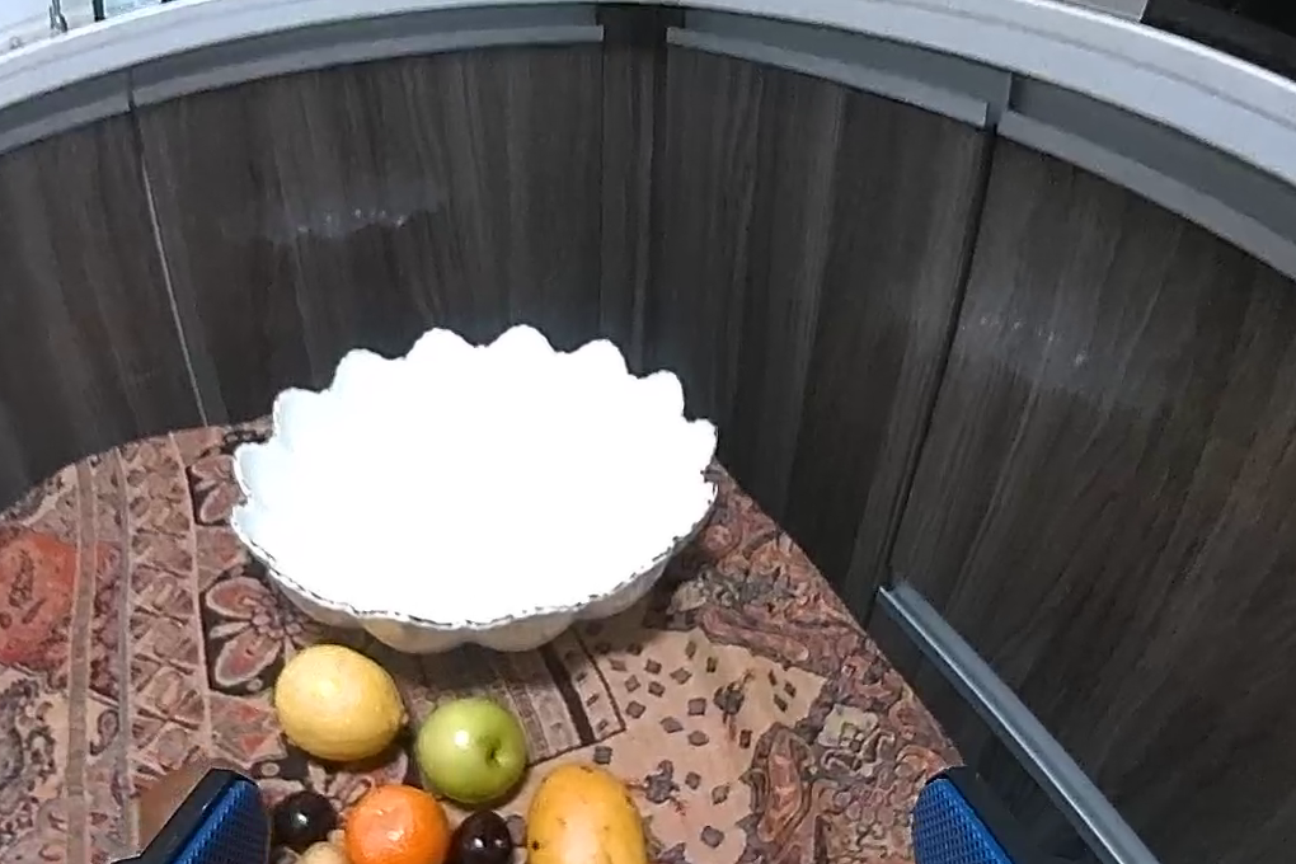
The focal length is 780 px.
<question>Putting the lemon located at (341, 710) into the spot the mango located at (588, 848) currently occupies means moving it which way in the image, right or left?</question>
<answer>right</answer>
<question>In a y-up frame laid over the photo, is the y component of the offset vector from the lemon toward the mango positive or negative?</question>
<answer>negative</answer>
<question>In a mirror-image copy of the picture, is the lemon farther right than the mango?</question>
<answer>yes</answer>
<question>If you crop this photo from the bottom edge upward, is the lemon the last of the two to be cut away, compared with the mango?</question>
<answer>yes</answer>
